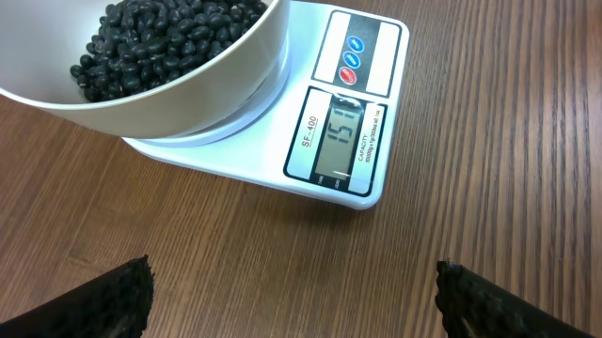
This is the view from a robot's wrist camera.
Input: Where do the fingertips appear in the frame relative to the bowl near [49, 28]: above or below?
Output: Below.
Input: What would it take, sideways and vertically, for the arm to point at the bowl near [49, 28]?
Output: Left: 0.160 m, then up: 0.068 m.
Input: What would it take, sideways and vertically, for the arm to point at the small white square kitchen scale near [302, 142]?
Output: Right: 0.000 m, then up: 0.001 m.
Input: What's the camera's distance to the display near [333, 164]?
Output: 0.194 m.
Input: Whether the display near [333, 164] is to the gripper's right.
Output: Yep.
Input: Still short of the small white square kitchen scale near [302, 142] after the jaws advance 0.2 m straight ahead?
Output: Nope.
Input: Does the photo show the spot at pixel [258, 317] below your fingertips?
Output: Yep.
